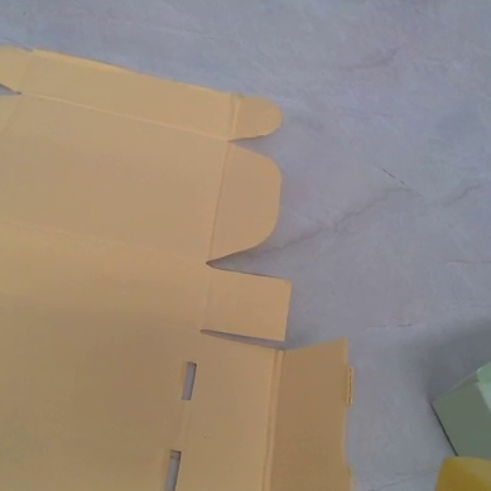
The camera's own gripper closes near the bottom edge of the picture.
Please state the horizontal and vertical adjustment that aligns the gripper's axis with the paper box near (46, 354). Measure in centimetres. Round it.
It's 8 cm left and 6 cm down.

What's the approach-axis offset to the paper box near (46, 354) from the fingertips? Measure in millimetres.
Roughly 141 mm ahead of the tips.

